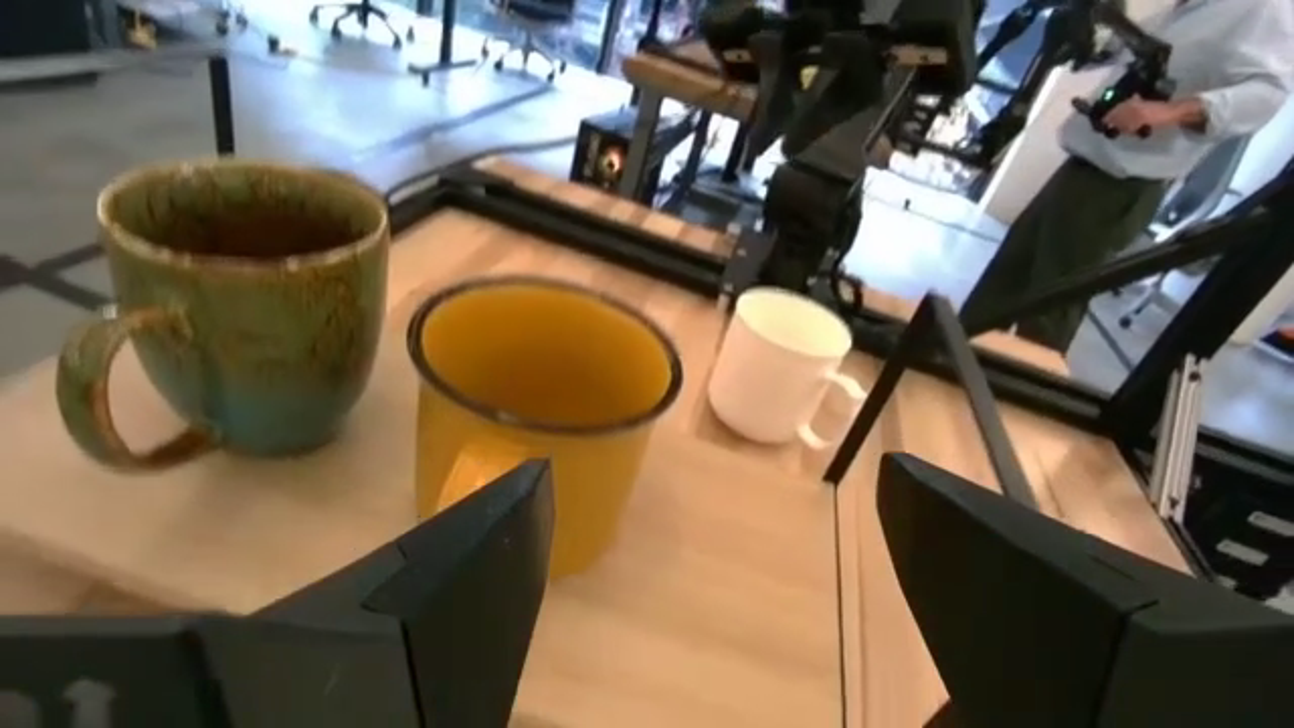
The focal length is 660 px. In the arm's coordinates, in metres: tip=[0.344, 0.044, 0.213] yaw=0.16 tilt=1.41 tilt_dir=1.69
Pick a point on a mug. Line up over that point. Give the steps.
Mug: at (245, 241)
Spot straight below the gripper: below the image
Gap right in the image ≈ -0.186 m
Gap up in the image ≈ 0.204 m
Image right, in the arm's axes = (cos(yaw), sin(yaw)) = (cos(0.16), sin(0.16)) = (0.987, 0.159)
Image up, in the arm's axes = (-sin(yaw), cos(yaw)) = (-0.159, 0.987)
Move = gap right × image right + gap up × image up = -0.186 × (0.987, 0.159) + 0.204 × (-0.159, 0.987) = (-0.216, 0.172) m
New position = tip + move = (0.344, 0.044) + (-0.216, 0.172) = (0.128, 0.216) m
Length of the move = √((-0.216)² + 0.172²) = 0.276 m
Lined up before the move (within 0.02 m)? 0.276 ≥ 0.02, so no
